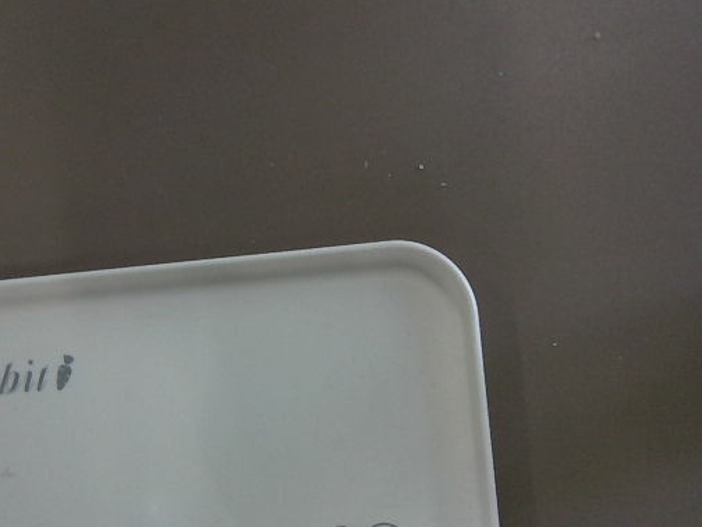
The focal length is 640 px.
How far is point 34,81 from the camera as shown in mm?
324

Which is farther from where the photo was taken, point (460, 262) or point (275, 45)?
point (275, 45)

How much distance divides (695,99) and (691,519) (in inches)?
6.99

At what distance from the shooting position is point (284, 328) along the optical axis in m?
0.293

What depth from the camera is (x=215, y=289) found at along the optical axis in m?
0.299

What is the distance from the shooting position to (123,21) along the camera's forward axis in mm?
320

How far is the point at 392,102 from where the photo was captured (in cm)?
29.7

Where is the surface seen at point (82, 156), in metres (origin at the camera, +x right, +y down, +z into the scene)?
(-0.131, -0.052, 0.316)

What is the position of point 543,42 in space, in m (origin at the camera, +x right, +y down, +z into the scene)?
(0.086, -0.099, 0.290)

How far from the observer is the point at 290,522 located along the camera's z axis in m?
0.285

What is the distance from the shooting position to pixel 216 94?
0.309 meters

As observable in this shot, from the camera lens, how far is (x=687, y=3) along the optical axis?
282 millimetres

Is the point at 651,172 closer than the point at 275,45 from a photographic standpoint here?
Yes

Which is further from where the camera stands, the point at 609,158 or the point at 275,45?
the point at 275,45

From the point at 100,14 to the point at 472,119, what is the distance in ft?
0.623

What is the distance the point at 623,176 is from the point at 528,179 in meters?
0.040

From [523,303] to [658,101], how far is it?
0.346 ft

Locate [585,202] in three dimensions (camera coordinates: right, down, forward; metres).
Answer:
(0.102, -0.026, 0.281)

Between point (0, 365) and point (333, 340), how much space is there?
164 millimetres

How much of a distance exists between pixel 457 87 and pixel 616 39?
72 mm

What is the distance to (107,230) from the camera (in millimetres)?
311
